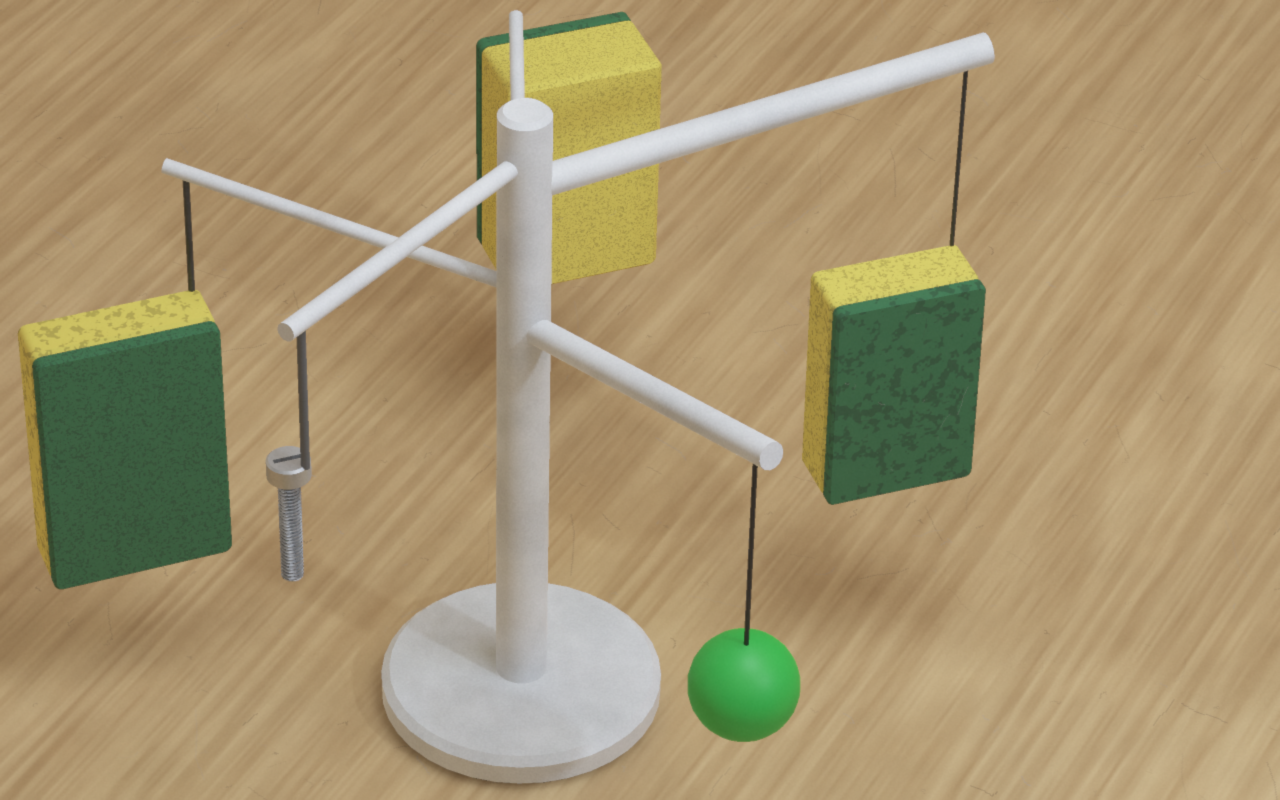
The ball near <743, 685> lies at a distance from the bolt near <290, 507> of about 17 cm.
In this image, the depth of the ball near <743, 685> is roughly 149 cm.
The spot at pixel <1049, 633> and the sponge near <126, 438> are 37 cm apart.
From the viewpoint of this photo, the bolt near <290, 507> is 145 cm away.
The distance of the spot at pixel <863, 400> from the spot at pixel <1045, 104> is about 43 cm.
The depth of the sponge near <126, 438> is 157 cm.
The spot at pixel <212, 446> has a depth from the camera of 158 cm.
